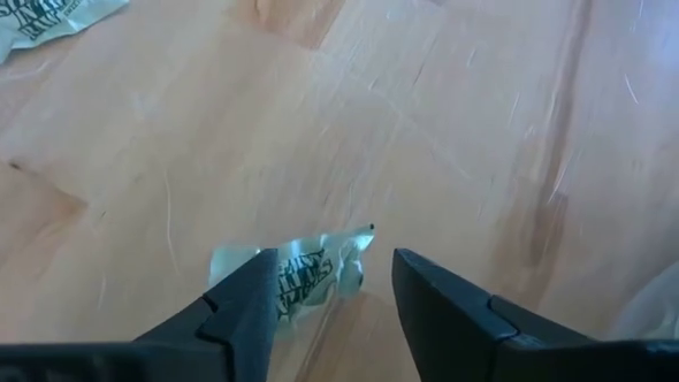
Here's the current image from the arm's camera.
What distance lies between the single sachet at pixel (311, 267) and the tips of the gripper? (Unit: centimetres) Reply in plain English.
Roughly 1.4 cm.
